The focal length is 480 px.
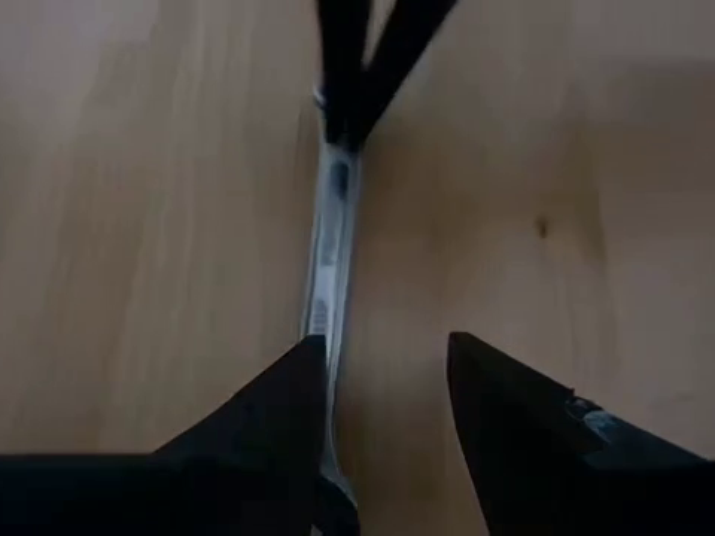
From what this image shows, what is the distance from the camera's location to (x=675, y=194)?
0.440ft

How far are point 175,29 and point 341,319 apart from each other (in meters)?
0.118

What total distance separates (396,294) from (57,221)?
0.336 ft

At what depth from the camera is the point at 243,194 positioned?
0.459ft

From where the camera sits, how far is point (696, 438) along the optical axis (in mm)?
113

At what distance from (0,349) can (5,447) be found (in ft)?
0.086

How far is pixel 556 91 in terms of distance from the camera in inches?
5.80

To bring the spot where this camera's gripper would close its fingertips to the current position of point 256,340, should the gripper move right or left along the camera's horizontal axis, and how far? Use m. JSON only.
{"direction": "left", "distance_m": 0.032}

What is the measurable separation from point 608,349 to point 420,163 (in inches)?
2.75

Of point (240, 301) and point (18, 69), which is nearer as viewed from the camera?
point (240, 301)

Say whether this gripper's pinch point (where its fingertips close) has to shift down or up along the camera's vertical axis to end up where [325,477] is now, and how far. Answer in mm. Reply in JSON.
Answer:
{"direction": "down", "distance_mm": 28}

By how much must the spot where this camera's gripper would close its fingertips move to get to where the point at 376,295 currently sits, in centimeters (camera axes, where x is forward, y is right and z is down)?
(1.8, -0.1, -1.3)

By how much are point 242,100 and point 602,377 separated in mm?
129

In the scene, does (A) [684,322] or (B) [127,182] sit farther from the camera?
(B) [127,182]

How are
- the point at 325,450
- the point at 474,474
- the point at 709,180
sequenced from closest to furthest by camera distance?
the point at 474,474 → the point at 325,450 → the point at 709,180

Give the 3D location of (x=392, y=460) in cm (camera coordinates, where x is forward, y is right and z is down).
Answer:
(11.3, 0.8, 4.5)

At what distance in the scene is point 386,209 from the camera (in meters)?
0.136

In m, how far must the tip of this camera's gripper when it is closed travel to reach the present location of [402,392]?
0.014

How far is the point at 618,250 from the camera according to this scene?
5.09 inches

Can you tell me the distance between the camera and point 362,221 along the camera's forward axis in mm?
135

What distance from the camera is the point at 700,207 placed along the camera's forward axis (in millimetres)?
132

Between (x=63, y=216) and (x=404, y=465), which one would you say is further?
(x=63, y=216)

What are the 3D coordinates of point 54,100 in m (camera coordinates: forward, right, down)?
(0.155, -0.100, -0.055)

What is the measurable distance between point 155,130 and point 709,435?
17.0cm

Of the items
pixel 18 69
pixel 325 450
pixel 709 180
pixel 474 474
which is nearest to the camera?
pixel 474 474

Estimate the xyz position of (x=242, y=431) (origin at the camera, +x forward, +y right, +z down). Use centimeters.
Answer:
(6.3, -1.5, 2.1)

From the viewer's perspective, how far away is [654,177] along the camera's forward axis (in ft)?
0.446
